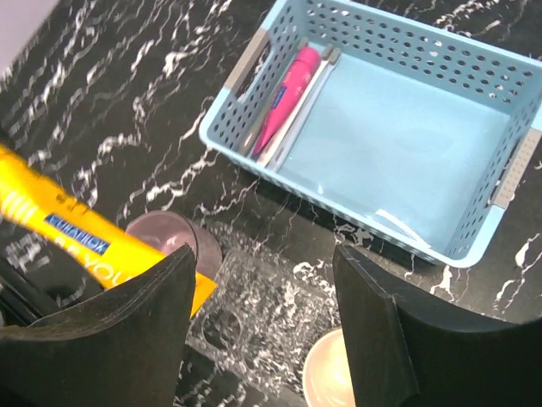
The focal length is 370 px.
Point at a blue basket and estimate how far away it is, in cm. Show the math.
Location: (507, 157)
Edges: (248, 44), (520, 177)
Apparent span = sqrt((520 - 248)^2 + (177 - 44)^2) = 303 px
Physical span ≈ 29.8 cm
Depth = focal length * physical span / apparent span = 370 * 29.8 / 303 = 36.4 cm
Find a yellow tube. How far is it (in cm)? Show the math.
Location: (58, 231)
Edges: (35, 230), (63, 189)
Apparent span = sqrt((63 - 35)^2 + (230 - 189)^2) = 50 px
Physical span ≈ 2.6 cm
Depth = focal length * physical span / apparent span = 370 * 2.6 / 50 = 19.2 cm
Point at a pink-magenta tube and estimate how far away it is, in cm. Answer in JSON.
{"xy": [287, 89], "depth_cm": 44.4}
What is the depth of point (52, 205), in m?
0.183
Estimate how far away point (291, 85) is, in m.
0.445
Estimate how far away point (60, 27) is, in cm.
59.2
